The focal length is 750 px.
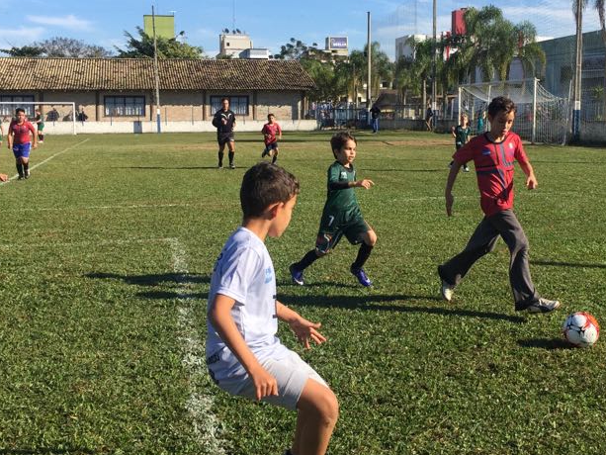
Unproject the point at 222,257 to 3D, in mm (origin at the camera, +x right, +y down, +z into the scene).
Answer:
(-322, 122, 3109)

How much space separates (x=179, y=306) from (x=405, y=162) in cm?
1825

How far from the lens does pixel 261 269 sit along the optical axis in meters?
3.15

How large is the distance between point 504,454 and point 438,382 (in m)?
1.02

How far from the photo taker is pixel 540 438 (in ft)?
12.7

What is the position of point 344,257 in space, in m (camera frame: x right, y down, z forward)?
(0.49, 0.35, 8.77)

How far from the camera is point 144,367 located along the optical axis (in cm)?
516

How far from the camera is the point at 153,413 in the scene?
4433mm

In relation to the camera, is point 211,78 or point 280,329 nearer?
point 280,329

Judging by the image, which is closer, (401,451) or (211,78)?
(401,451)

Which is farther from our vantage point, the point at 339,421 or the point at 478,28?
the point at 478,28

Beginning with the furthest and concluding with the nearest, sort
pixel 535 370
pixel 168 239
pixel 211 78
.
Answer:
pixel 211 78 > pixel 168 239 > pixel 535 370

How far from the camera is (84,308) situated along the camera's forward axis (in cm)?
669

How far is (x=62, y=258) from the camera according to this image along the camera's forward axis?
29.2ft

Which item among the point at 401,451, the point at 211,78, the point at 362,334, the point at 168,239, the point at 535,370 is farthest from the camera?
the point at 211,78

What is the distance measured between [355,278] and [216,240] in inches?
111

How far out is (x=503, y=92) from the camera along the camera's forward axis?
42835 mm

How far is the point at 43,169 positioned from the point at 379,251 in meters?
16.1

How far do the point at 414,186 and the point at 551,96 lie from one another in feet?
77.7

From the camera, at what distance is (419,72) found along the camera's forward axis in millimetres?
61960

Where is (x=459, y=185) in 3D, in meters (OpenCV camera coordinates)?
(3.48, -0.94, 16.46)

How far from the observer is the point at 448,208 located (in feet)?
22.3

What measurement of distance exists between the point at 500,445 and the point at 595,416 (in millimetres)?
692
